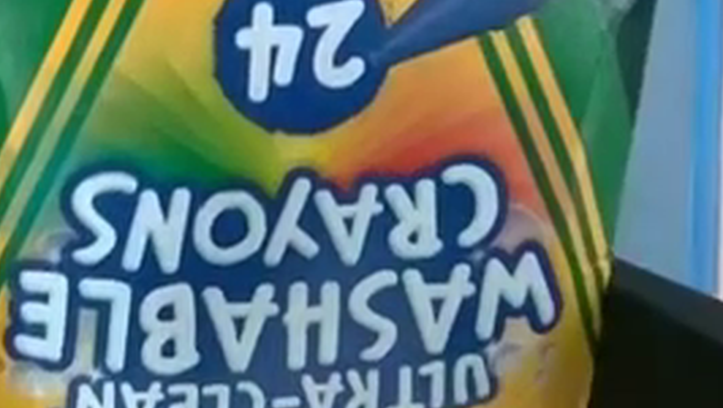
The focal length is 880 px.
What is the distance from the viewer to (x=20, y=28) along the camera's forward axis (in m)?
0.071

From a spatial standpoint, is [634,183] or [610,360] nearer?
[610,360]

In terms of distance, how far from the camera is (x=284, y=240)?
0.083 m

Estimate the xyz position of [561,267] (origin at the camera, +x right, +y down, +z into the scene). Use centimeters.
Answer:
(1.9, 0.6, 9.4)

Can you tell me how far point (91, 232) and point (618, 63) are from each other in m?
0.052

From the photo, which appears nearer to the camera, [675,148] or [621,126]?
[621,126]

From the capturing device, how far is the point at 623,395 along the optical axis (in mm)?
99

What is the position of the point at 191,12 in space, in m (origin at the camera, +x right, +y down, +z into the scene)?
(-0.015, -0.016, 0.074)

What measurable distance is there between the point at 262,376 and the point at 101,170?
2.6 cm

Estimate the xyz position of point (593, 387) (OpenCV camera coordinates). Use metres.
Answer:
(0.024, 0.020, 0.103)

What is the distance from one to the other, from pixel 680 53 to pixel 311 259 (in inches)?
4.48

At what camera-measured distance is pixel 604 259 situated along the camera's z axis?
96mm

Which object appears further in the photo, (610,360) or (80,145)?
(610,360)

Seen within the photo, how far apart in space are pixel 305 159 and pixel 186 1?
0.018 meters

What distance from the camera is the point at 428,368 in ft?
0.303

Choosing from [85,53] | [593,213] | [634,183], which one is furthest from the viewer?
[634,183]

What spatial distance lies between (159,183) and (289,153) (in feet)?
0.040

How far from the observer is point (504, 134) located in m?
0.086

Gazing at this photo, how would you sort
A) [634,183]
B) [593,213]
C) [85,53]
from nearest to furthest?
[85,53] < [593,213] < [634,183]

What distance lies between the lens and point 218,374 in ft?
0.281

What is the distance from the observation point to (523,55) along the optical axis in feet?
0.276

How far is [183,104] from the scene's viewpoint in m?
0.076
